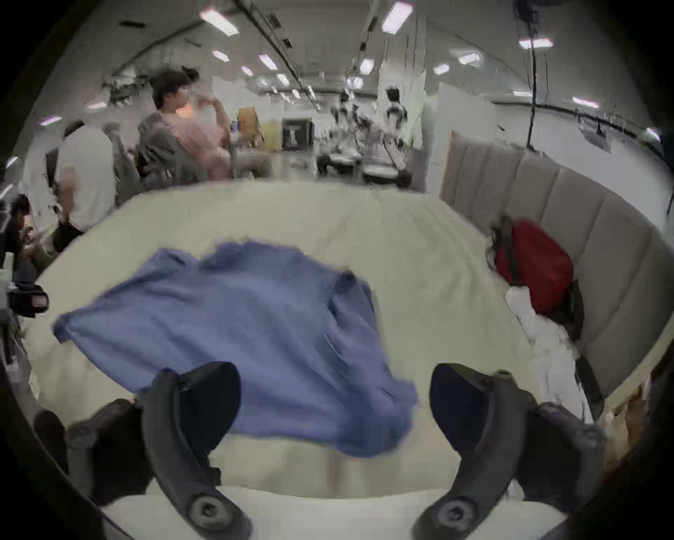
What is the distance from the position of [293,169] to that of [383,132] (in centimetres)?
211.1

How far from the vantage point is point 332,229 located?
51.7cm

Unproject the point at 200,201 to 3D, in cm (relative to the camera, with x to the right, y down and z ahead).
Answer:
(-56.1, -28.3, 66.8)

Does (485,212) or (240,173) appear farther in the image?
(240,173)

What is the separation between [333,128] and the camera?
298.0cm

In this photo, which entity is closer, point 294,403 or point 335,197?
point 294,403

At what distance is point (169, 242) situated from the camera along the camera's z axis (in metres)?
0.416

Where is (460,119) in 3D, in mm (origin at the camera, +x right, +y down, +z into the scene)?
(1713, -2099, 1903)

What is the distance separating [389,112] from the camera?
201.7cm

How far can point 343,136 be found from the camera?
3.020 metres

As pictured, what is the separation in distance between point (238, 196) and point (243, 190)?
0.295 ft

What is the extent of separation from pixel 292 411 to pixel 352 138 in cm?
384.8

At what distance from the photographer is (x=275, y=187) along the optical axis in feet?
2.674

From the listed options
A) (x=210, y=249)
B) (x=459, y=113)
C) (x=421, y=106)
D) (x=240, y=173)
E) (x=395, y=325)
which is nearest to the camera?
(x=395, y=325)

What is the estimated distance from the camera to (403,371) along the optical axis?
0.232 meters

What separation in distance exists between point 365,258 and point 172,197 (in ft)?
3.293

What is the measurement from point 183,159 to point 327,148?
2.879 meters

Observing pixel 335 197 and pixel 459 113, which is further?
pixel 459 113

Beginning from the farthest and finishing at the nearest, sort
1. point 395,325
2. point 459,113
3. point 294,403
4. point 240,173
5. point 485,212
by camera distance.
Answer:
point 459,113
point 240,173
point 485,212
point 395,325
point 294,403

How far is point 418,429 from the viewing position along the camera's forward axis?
0.562 feet

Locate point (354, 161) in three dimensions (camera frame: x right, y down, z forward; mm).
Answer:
(304, -1945, 3236)

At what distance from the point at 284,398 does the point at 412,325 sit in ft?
0.705

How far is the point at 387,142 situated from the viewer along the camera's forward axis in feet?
7.734
